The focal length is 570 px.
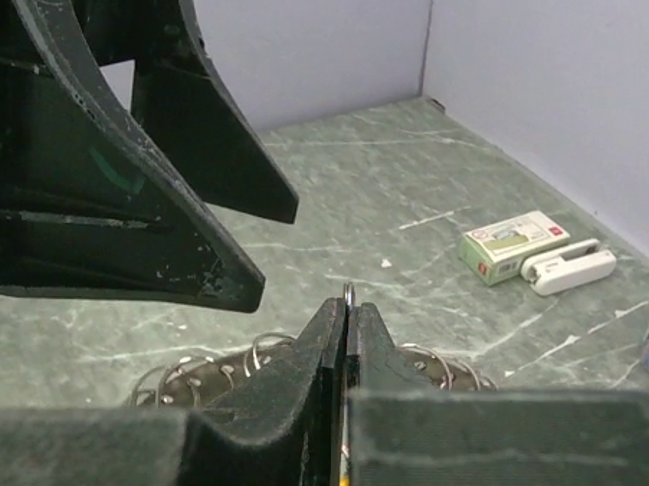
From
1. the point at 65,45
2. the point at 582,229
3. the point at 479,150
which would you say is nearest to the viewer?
the point at 65,45

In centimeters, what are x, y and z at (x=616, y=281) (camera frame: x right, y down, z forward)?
(32.6, 4.3, 60.4)

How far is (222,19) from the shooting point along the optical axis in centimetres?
74.2

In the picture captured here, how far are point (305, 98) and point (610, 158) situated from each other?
1.468ft

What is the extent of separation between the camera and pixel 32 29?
136mm

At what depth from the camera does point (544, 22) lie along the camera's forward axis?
0.69m

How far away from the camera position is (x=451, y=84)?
89.6 centimetres

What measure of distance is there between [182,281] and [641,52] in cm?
60.9

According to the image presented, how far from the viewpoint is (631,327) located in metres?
0.55

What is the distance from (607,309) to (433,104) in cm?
47.6

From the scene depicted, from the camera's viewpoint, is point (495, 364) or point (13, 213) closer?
point (13, 213)

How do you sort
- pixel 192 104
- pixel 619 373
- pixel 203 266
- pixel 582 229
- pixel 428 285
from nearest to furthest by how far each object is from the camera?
1. pixel 203 266
2. pixel 192 104
3. pixel 619 373
4. pixel 428 285
5. pixel 582 229

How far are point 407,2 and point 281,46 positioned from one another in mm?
216

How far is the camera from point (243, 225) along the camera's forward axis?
2.208 ft

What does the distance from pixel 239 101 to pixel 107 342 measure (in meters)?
0.42

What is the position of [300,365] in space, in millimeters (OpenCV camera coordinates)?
(-4, 21, 98)

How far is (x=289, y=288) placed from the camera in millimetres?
594

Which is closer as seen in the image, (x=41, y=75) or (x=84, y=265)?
(x=41, y=75)

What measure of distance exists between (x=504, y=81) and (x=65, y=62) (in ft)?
2.44

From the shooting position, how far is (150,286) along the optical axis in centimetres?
17.5

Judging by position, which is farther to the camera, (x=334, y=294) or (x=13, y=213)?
(x=334, y=294)

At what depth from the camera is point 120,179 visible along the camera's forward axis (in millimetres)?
162

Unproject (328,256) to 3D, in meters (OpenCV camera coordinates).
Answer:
(0.006, 0.015, 0.633)
